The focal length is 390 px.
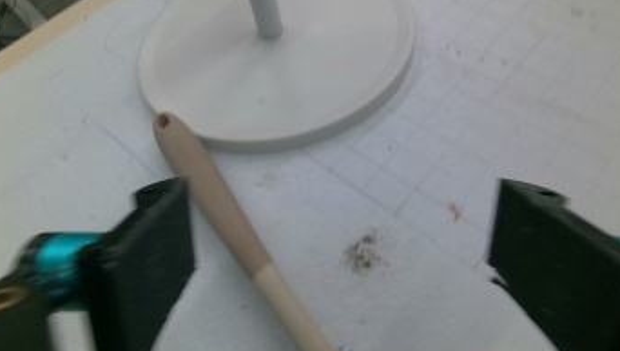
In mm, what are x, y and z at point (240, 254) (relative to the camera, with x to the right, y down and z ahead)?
(-37, 42, 207)

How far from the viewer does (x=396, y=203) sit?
0.219 metres

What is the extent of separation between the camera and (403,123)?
0.247 m

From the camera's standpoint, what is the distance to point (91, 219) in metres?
0.240

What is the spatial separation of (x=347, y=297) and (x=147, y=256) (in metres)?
0.138

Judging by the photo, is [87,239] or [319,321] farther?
[319,321]

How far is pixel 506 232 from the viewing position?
0.094 meters

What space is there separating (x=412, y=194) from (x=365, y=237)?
0.122ft

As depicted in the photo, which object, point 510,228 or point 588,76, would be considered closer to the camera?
point 510,228

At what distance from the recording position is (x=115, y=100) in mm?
294

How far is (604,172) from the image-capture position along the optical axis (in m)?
0.213

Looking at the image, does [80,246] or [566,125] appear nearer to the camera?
[80,246]

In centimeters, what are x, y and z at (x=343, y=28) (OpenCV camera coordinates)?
(2.4, -10.7, 28.6)

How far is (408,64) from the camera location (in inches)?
10.48

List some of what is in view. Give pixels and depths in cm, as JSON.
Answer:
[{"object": "handle", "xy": [231, 227], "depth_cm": 21.3}]

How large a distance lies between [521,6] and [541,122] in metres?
0.110

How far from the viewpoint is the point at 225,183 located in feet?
0.758

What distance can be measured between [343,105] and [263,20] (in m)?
0.090
